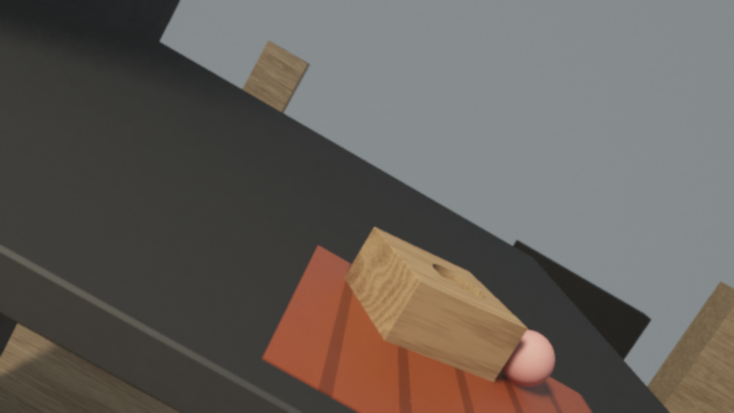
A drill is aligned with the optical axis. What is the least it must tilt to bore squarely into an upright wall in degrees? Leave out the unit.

9

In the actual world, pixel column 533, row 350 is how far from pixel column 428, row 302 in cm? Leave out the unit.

10.6

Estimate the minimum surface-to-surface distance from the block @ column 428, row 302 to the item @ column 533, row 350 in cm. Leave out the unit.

1.0

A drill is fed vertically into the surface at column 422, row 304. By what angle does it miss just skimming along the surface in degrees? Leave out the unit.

0

